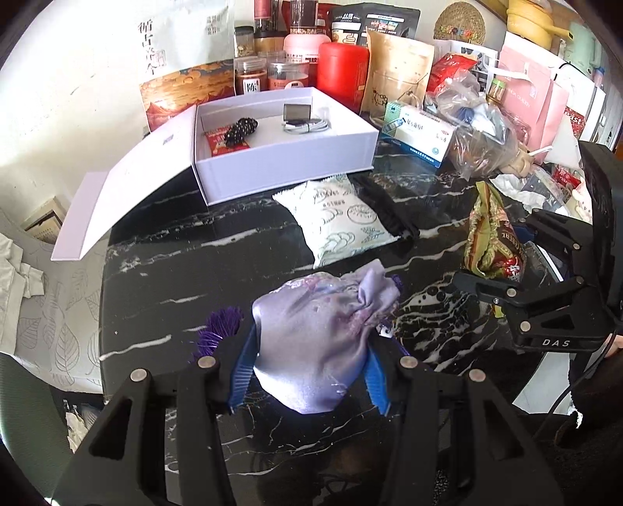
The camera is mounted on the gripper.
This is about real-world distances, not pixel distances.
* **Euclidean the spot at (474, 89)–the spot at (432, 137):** 0.219 metres
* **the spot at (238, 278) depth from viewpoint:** 0.206 metres
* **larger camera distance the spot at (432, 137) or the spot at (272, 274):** the spot at (432, 137)
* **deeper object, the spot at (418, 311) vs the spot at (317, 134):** the spot at (317, 134)
